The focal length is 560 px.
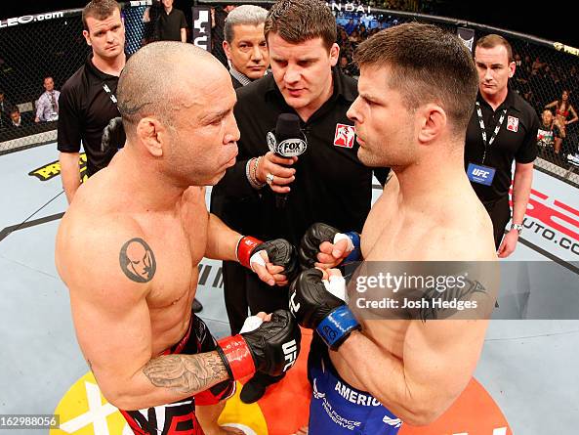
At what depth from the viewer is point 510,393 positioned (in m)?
3.38

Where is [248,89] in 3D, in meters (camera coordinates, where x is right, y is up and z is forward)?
(-0.21, 0.66, 2.86)

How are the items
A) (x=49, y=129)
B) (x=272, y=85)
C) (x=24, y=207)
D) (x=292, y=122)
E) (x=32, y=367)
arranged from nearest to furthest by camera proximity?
1. (x=292, y=122)
2. (x=272, y=85)
3. (x=32, y=367)
4. (x=24, y=207)
5. (x=49, y=129)

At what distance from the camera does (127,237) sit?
1.84 meters

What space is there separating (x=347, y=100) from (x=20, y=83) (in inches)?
224

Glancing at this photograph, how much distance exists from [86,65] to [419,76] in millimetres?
2571

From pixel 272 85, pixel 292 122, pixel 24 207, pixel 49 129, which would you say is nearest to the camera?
pixel 292 122

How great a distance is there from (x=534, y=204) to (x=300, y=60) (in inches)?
153

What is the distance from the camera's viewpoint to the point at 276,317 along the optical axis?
2.18 meters

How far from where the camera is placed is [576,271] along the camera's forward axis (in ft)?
15.0

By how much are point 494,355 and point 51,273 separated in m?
3.28

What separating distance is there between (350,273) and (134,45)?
6076 mm

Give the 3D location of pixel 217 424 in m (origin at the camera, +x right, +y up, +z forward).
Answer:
(-0.38, -1.09, 2.92)

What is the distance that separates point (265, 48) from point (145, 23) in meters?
4.51

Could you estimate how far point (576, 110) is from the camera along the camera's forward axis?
633cm

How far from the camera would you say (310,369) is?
2482 mm

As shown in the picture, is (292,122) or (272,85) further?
(272,85)

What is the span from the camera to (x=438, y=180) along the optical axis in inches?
73.9

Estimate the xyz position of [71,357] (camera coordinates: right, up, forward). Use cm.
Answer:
(-138, -88, 353)

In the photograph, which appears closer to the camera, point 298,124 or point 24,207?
point 298,124

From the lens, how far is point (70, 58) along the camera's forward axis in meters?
7.13

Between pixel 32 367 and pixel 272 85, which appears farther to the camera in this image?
pixel 32 367

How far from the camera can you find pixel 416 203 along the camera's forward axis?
196cm
